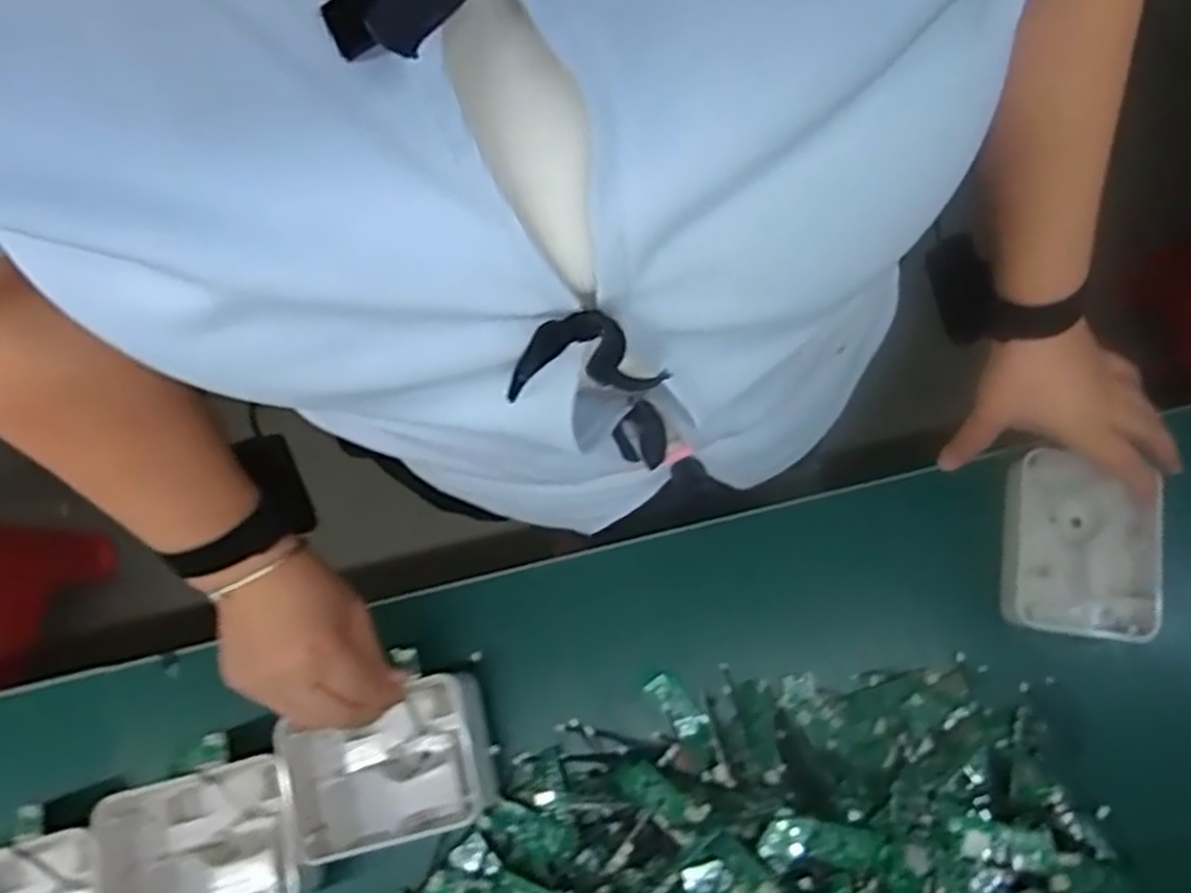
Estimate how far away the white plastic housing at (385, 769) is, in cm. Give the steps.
Opposite edges: (290, 792), (489, 740)
True size ≈ 14.0 cm
Apparent size = √((489 - 290)² + (792 - 740)²) = 206 px
Focal length ≈ 800 px
Depth = focal length · true size / apparent size = 800 · 14.0 / 206 = 54.4 cm
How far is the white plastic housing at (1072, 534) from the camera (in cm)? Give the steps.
Opposite edges: (1073, 452), (1073, 636)
True size ≈ 13.2 cm
Apparent size = 636 - 452 = 184 px
Depth = focal length · true size / apparent size = 800 · 13.2 / 184 = 57.4 cm
